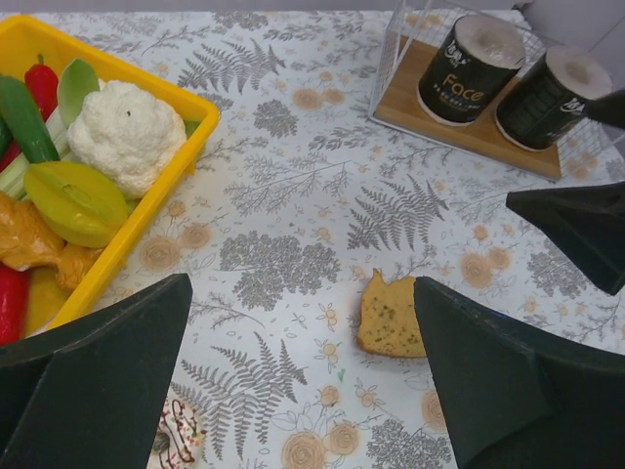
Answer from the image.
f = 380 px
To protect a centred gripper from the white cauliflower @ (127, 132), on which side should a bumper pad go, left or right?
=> left
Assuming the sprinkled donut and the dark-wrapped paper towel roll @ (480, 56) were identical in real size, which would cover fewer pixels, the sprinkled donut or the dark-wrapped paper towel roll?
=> the dark-wrapped paper towel roll
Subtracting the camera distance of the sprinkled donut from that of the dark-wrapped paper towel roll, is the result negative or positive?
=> positive
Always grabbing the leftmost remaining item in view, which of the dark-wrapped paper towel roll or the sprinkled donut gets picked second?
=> the dark-wrapped paper towel roll
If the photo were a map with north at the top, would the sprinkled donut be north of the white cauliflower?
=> no
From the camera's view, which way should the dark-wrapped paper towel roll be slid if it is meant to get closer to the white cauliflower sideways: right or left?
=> left
